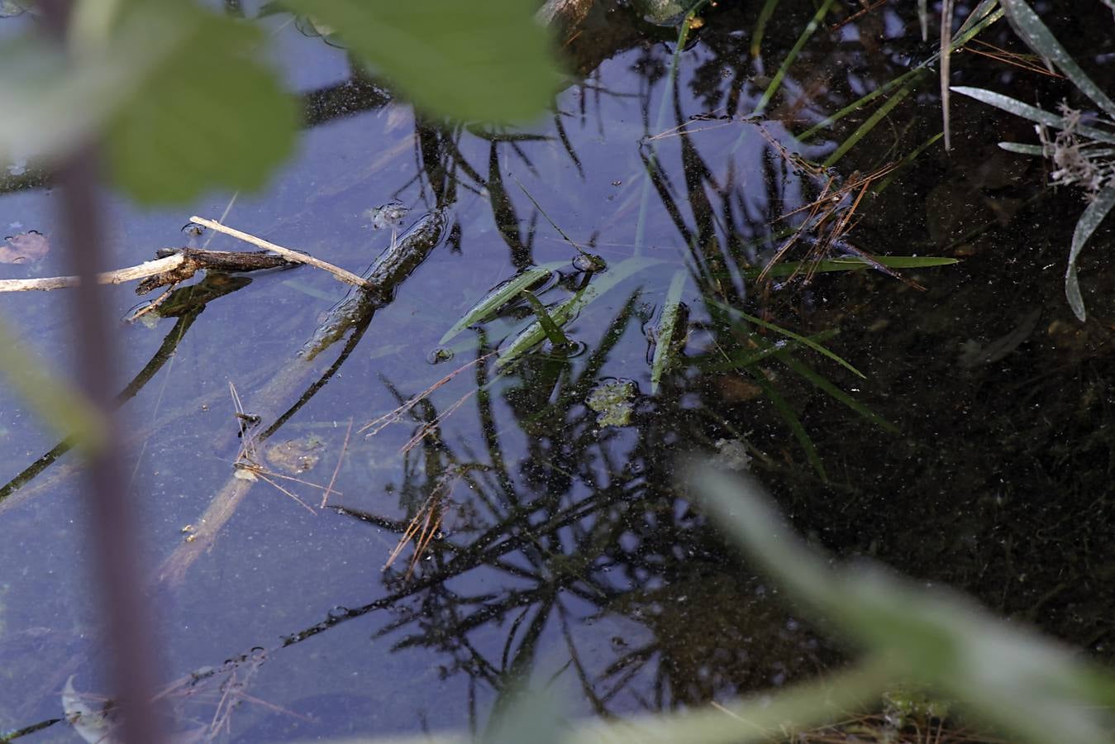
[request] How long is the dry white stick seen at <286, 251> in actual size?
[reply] 145 mm
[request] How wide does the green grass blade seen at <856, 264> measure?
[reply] 8 mm
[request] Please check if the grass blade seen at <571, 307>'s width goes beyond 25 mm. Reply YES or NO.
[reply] NO
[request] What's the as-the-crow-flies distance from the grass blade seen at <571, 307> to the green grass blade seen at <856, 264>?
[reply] 211 mm
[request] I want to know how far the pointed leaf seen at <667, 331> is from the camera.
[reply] 1022 mm
